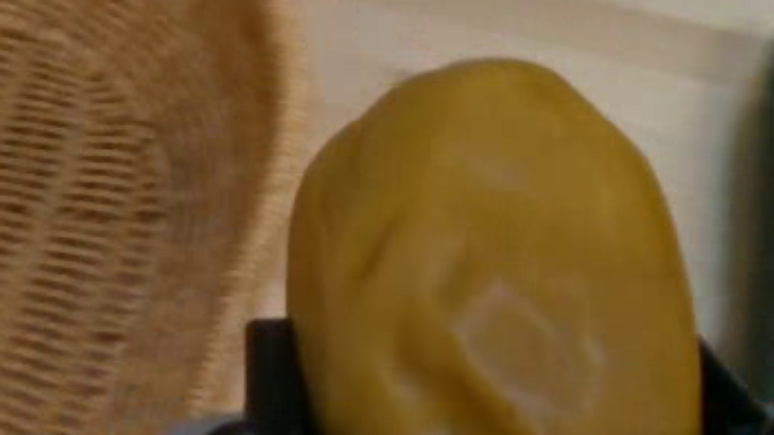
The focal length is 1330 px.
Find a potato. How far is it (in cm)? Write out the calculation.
Position in the image: (495, 319)
Endpoints: (299, 348), (693, 311)
Apparent size = √((693 − 299)² + (348 − 311)²) = 396 px
Actual size ≈ 4.6 cm
Distance = focal length × actual size / apparent size = 1330 × 4.6 / 396 = 15.4 cm
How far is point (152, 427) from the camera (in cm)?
39.9
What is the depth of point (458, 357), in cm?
14.6
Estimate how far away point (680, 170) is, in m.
0.446
